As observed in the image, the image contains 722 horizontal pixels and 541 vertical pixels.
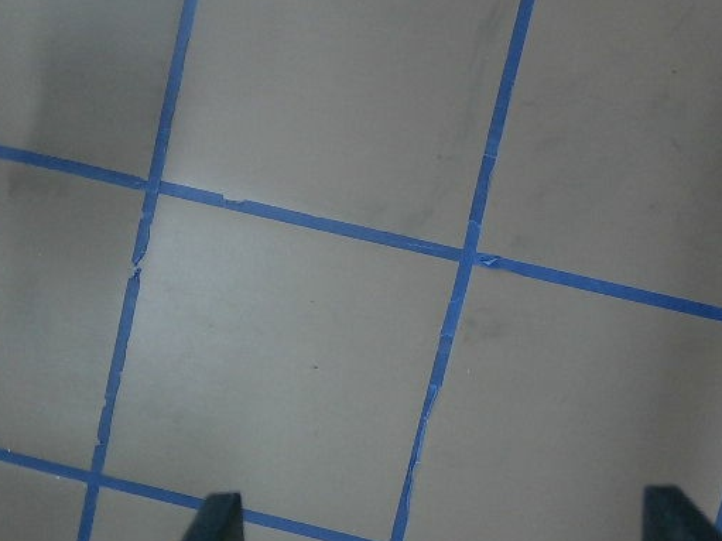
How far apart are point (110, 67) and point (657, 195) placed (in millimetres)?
420

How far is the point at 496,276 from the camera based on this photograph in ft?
1.61

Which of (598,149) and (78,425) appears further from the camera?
(78,425)

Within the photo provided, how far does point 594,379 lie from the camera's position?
489 mm

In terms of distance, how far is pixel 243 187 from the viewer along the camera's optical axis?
50.1cm

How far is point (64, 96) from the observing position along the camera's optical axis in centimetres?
50.7

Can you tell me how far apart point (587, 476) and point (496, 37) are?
0.34m

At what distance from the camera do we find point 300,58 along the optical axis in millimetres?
490

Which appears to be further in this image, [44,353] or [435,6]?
[44,353]

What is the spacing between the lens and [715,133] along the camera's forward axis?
0.47m

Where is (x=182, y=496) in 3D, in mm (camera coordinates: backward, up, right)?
(-521, -178, -139)

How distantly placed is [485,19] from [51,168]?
34.6 centimetres

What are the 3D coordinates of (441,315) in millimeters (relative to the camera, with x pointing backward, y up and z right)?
(-495, -34, 61)

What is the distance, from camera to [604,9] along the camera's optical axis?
0.47m

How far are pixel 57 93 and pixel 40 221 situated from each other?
98 millimetres

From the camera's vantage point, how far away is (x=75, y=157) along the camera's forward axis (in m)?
0.51

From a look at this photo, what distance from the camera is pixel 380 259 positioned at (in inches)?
19.52

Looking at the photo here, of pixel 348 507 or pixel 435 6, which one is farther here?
pixel 348 507

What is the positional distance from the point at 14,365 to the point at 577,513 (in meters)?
0.45

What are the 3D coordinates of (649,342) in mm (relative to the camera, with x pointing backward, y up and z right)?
(-483, -54, 216)

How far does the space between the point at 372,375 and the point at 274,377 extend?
75 millimetres
